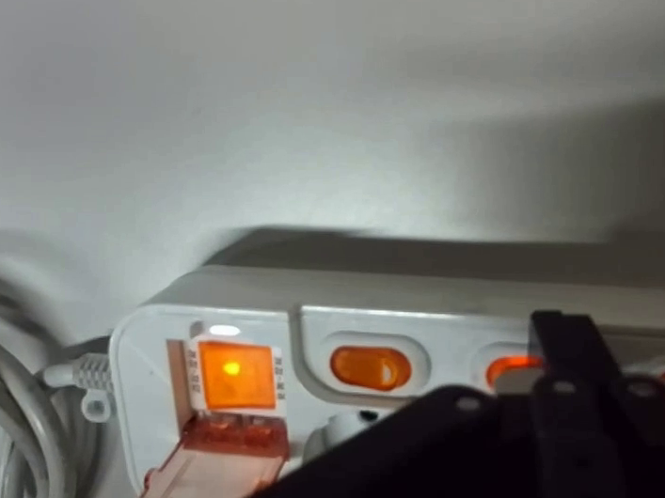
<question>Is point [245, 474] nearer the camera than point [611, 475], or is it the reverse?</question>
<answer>Point [611, 475]</answer>
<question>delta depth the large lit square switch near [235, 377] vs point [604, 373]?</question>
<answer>2.6in</answer>
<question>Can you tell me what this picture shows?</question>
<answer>A white power strip with glowing orange switches lies on a pale surface beside a coiled light-coloured cord, with dark gripper parts in the lower right.</answer>
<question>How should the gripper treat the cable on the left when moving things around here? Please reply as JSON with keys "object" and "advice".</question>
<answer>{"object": "cable", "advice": "Avoid pulling, pinching or snagging it, and keep the end that enters the housing free of strain."}</answer>
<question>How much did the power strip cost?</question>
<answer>Can't tell from the photo.</answer>
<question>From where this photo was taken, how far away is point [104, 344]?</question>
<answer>10.1in</answer>
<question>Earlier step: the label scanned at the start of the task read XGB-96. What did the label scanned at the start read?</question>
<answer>The scanned label read XGB-96.</answer>
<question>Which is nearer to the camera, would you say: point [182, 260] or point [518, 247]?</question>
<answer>Point [518, 247]</answer>
